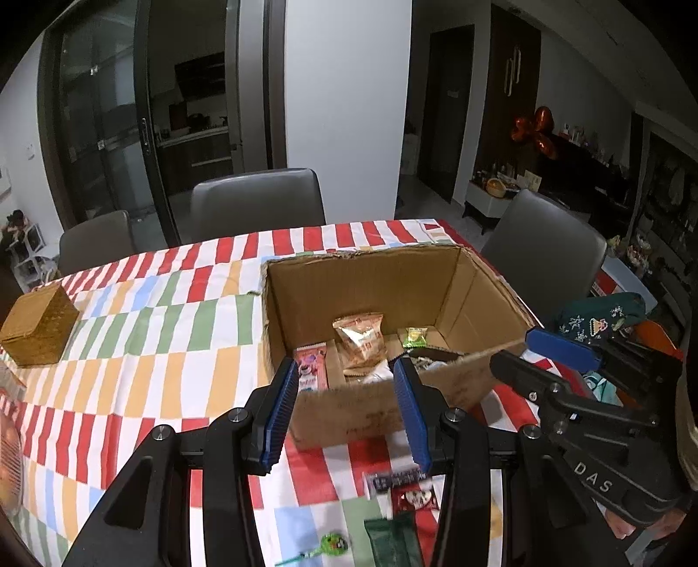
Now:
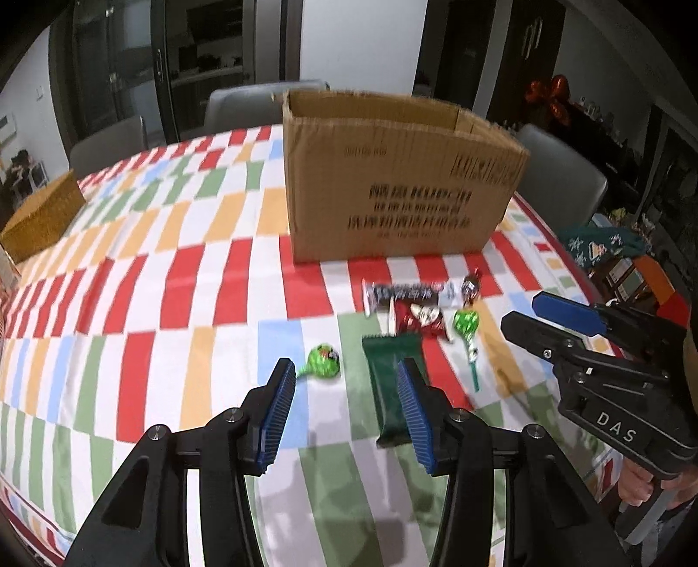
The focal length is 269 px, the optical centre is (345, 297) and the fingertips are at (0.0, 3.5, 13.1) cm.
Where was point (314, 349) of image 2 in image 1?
[325, 538]
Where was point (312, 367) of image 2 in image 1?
[325, 552]
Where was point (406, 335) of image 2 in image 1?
[401, 515]
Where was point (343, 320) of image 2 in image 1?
[347, 505]
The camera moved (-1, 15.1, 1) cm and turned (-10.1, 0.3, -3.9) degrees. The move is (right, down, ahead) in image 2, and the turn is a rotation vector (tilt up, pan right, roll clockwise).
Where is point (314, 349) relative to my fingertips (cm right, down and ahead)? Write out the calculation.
In image 1: (325, 538)
Lens distortion: too large to triangulate
Depth by eye ≈ 19.7 cm
Right of the camera = (x - centre x) · depth / focal length = (314 - 345) · 19.7 / 269 = -2.3 cm
Down from the camera = (y - centre y) · depth / focal length = (349 - 297) · 19.7 / 269 = 3.8 cm
Offset = (right, down, depth) - fingertips = (-2.3, 3.8, 19.7) - (0.0, 3.5, 13.1) = (-2.3, 0.3, 6.6) cm
Between the fingers? no
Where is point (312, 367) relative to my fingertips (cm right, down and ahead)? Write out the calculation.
In image 1: (325, 552)
Lens distortion: too large to triangulate
Depth by eye ≈ 19.3 cm
Right of the camera ≈ -2.5 cm
Down from the camera ≈ 5.2 cm
Offset = (right, down, depth) - fingertips = (-2.5, 5.2, 19.3) - (0.0, 3.5, 13.1) = (-2.5, 1.7, 6.2) cm
Between the fingers? no
